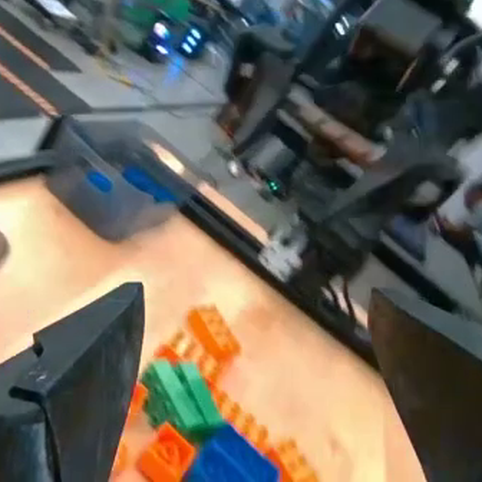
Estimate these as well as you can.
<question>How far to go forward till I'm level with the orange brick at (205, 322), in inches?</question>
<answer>13.6 in along the approach axis.</answer>
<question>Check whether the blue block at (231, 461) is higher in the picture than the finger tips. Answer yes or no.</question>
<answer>No.</answer>
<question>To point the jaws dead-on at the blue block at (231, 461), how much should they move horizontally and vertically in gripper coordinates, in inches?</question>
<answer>Move the gripper 0.1 in right and 9.7 in down.</answer>
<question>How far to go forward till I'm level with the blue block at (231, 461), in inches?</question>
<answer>7.4 in along the approach axis.</answer>
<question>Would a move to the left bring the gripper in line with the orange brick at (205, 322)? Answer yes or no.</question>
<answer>Yes</answer>
